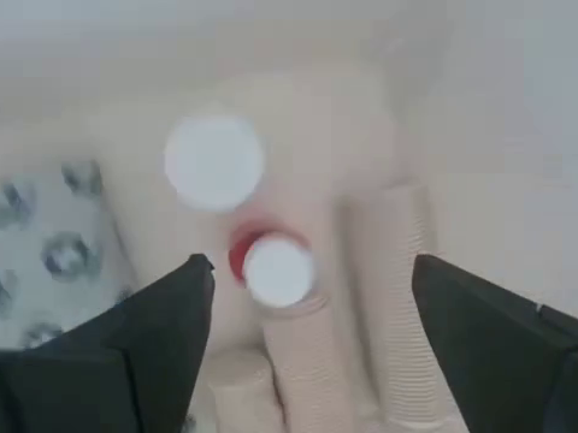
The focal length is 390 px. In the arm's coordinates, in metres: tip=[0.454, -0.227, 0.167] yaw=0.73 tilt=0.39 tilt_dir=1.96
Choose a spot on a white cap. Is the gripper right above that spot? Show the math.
White cap: pixel (213, 158)
Where the gripper would land: (279, 259)
Offset right in the picture: about -0.028 m
Offset up in the picture: about 0.044 m
Picture right, in the arm's axes = (cos(yaw), sin(yaw)) = (cos(0.73), sin(0.73)) = (0.745, 0.667)
Picture up, in the arm's axes = (-sin(yaw), cos(yaw)) = (-0.667, 0.745)
Move = offset right * picture right + offset up * picture up = -0.028 * (0.745, 0.667) + 0.044 * (-0.667, 0.745) = (-0.050, 0.014) m
Goal = tip + move = (0.454, -0.227) + (-0.050, 0.014) = (0.404, -0.213) m
Distance to move = sqrt((-0.050)^2 + 0.014^2) = 0.052 m
Lined up (within 0.02 m)? 0.052 >= 0.02, so no
